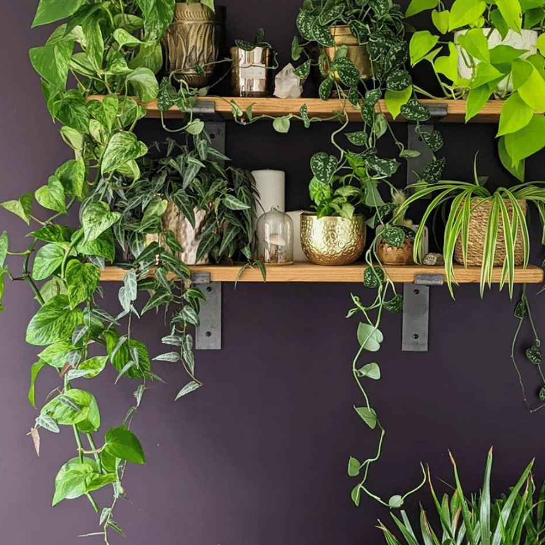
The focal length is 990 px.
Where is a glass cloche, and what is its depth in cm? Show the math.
Location: (275, 238)
Endpoints: (273, 207), (277, 264)
Size in pixels = √((277 - 273)² + (264 - 207)²) = 57 px
Actual size ≈ 12.2 cm
Distance = focal length · actual size / size in pixels = 990 · 12.2 / 57 = 211.9 cm
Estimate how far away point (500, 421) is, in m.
2.27
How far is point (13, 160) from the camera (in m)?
2.22
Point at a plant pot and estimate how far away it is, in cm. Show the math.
Location: (194, 42)
Endpoints: (187, 83), (201, 3)
Size in pixels = √((201 - 187)² + (83 - 3)²) = 81 px
Actual size ≈ 16.7 cm
Distance = focal length · actual size / size in pixels = 990 · 16.7 / 81 = 204.1 cm
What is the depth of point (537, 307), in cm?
225.7
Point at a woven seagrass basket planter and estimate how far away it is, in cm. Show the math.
Location: (481, 234)
Endpoints: (468, 265), (518, 200)
Size in pixels = √((518 - 468)² + (265 - 200)²) = 82 px
Actual size ≈ 17.1 cm
Distance = focal length · actual size / size in pixels = 990 · 17.1 / 82 = 206.5 cm
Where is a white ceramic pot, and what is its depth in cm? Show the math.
Location: (493, 42)
Endpoints: (458, 61), (536, 40)
Size in pixels = √((536 - 458)² + (61 - 40)²) = 81 px
Actual size ≈ 16.5 cm
Distance = focal length · actual size / size in pixels = 990 · 16.5 / 81 = 201.7 cm
